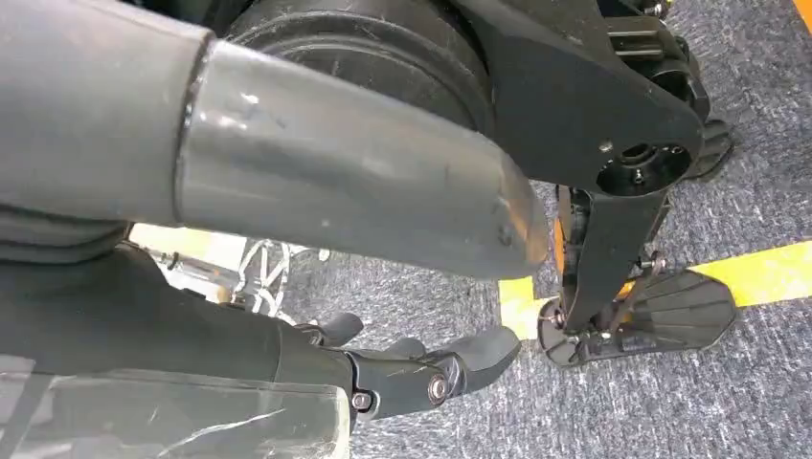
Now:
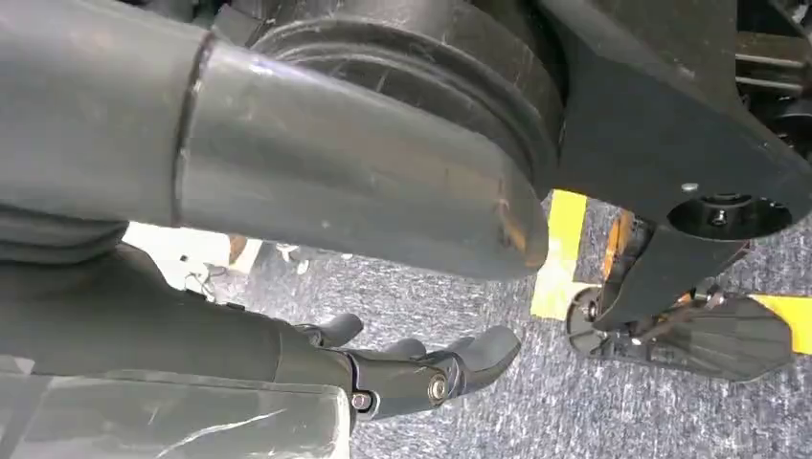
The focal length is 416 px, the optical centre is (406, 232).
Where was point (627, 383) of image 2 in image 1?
[610, 381]
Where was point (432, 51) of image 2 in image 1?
[374, 29]
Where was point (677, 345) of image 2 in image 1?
[642, 329]
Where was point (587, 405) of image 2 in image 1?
[581, 415]
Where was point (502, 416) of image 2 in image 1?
[503, 453]
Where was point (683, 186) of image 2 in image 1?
[600, 148]
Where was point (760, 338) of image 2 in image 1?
[708, 303]
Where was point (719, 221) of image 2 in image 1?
[639, 179]
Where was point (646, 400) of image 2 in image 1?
[632, 391]
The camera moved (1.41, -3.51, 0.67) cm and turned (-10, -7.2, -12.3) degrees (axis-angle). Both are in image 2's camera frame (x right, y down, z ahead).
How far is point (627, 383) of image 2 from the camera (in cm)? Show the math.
Same point in image 1: (610, 381)
Lens distortion: small
Corrected for the turn = (610, 381) rotated by (10, 7.2, 12.3) degrees = (635, 356)
Shift in y = 356 - 383 = -27 px
Pixels from centre = 356 - 232 = 124 px
Depth = (focal length * move down - pixels from centre * move ahead) / shift = (416 * (-3.51) - 124 * 0.67) / (-27) = (-1460.16 - 83.08) / (-27) = -1543.24 / (-27) = 57.2 cm
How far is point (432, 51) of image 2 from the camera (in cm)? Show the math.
Same point in image 1: (374, 29)
Lens distortion: small
Corrected for the turn = (374, 29) rotated by (10, 7.2, 12.3) degrees = (483, -68)
Shift in y = -68 - 51 = -119 px
Pixels from centre = -68 - 232 = -300 px
Depth = (focal length * move down - pixels from centre * move ahead) / shift = (416 * (-3.51) - (-300) * 0.67) / (-119) = (-1460.16 - (-201)) / (-119) = -1259.16 / (-119) = 10.6 cm
